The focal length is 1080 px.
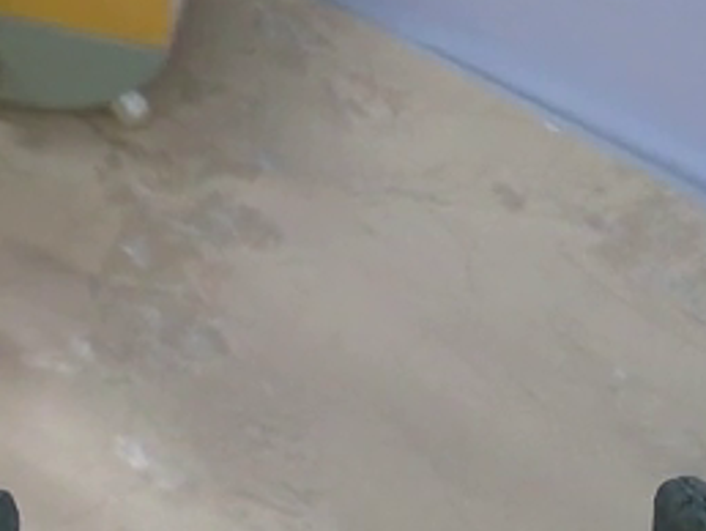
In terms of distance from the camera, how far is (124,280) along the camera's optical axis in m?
0.643

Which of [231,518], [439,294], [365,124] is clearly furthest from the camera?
[365,124]

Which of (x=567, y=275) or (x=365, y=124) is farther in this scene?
(x=365, y=124)

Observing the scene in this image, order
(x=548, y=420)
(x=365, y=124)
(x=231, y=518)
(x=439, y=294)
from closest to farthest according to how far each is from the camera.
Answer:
(x=231, y=518) < (x=548, y=420) < (x=439, y=294) < (x=365, y=124)

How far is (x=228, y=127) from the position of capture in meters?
0.713

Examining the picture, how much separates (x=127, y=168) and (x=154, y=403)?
0.166 meters

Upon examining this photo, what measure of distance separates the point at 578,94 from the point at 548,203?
0.289 feet

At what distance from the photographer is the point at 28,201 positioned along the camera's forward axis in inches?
26.31

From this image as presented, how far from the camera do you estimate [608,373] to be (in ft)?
2.085

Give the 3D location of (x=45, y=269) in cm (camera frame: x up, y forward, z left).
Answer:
(-0.3, 64.3, 18.4)

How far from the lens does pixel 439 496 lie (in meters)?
0.584

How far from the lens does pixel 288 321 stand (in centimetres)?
63.7

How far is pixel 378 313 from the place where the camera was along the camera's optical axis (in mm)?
645

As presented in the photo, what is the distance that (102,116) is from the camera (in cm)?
70.8

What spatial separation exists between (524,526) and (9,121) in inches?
16.18

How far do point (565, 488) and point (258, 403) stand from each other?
7.03 inches

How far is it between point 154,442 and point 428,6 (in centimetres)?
36.3

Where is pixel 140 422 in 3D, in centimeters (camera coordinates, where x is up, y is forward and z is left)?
(-8.8, 59.4, 11.9)

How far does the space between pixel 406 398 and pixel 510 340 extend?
7.5cm

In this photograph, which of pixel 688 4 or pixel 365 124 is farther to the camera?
pixel 365 124

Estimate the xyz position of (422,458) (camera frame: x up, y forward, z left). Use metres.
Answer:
(-0.109, 0.596, -0.039)

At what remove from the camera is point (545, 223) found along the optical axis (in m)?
0.691

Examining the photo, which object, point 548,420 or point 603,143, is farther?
point 603,143
